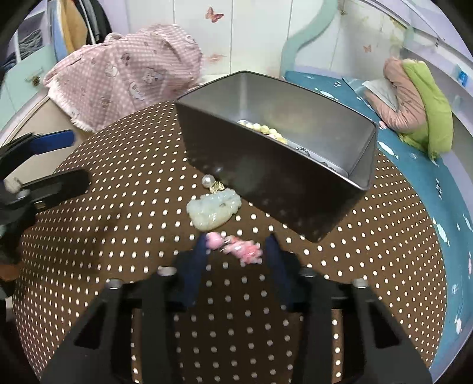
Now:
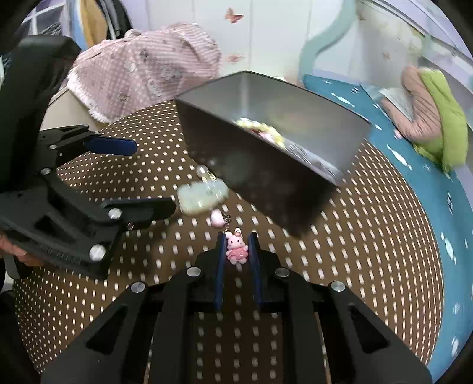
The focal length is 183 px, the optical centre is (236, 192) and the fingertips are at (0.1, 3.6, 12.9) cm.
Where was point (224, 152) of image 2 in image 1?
[232, 157]
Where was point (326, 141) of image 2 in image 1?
[331, 141]
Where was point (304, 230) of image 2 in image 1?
[322, 233]
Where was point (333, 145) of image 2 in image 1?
[338, 145]
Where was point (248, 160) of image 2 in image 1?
[259, 164]
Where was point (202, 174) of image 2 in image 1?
[209, 183]
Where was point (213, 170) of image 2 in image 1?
[220, 178]
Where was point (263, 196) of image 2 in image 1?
[276, 202]
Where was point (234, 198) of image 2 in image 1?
[247, 207]
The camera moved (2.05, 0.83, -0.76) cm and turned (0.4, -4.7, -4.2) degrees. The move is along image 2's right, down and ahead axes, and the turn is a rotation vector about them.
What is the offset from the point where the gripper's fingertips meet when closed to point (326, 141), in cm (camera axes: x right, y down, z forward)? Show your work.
Same point in image 1: (331, 141)
Lens distortion: too large to triangulate
Estimated depth ≈ 15.7 cm
Right of the camera ≈ 8.8 cm
Down from the camera ≈ -5.0 cm
From the fingertips = (right, down, depth) − fingertips = (8.8, -5.0, 15.7) − (0.1, 3.6, 12.9) = (8.7, -8.6, 2.8) cm
Between the fingers? no
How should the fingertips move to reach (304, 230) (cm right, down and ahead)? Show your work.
Same point in image 1: (322, 233)
Lens distortion: too large to triangulate
Estimated depth ≈ 11.9 cm
Right of the camera ≈ 4.7 cm
Down from the camera ≈ 2.7 cm
From the fingertips = (right, down, depth) − fingertips = (4.7, 2.7, 11.9) − (0.1, 3.6, 12.9) = (4.6, -0.9, -1.0) cm
Between the fingers? maybe
